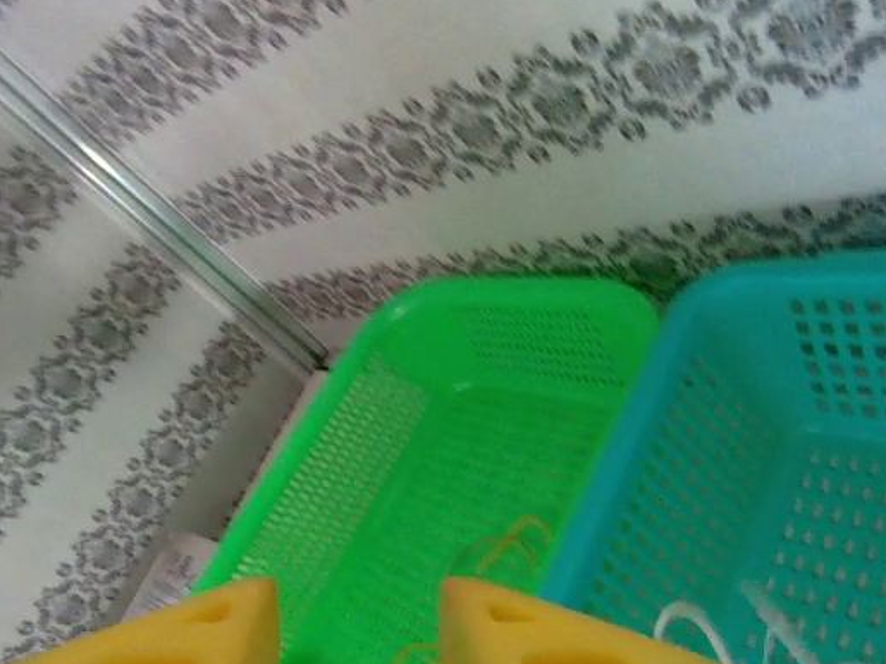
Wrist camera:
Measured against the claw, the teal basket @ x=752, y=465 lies right.
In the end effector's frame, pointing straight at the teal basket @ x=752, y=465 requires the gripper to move down.
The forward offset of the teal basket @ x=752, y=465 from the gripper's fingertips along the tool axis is 23.0 centimeters.
